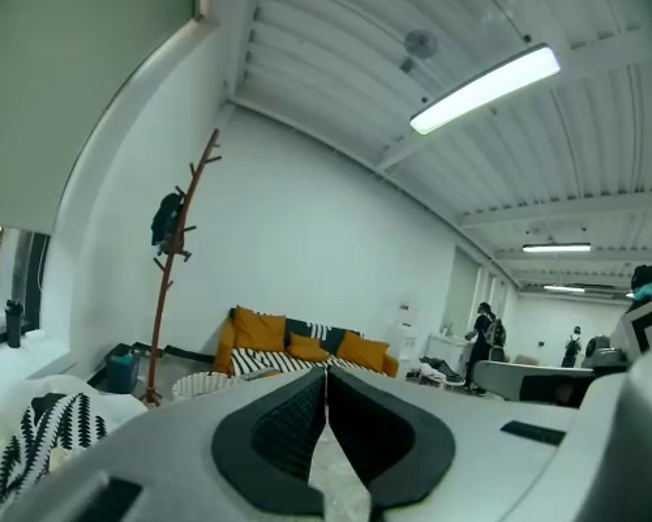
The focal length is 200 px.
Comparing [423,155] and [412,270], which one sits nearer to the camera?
[423,155]

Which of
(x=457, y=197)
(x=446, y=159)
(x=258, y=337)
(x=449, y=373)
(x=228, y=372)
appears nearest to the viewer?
(x=228, y=372)

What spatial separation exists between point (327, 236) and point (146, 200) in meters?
1.700

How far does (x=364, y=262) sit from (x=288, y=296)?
1003 mm

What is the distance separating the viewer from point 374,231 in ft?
8.108

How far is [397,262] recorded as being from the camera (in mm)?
2620

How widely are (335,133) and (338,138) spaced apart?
0.232ft

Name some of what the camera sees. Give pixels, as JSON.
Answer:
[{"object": "zigzag cloth", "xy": [41, 439]}]

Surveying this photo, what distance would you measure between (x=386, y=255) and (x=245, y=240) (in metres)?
1.728

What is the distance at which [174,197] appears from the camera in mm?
798

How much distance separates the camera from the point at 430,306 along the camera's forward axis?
115.92 inches

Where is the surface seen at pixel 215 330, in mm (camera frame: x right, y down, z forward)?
(-1068, 670, 1694)

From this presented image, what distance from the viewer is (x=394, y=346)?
92.41 inches

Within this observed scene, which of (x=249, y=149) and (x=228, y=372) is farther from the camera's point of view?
(x=249, y=149)

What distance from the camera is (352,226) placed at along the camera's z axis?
2.337 m

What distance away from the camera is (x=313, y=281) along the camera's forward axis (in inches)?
83.26

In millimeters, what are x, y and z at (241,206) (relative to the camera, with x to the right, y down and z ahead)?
(-816, -537, 1817)

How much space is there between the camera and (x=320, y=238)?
2.154 m
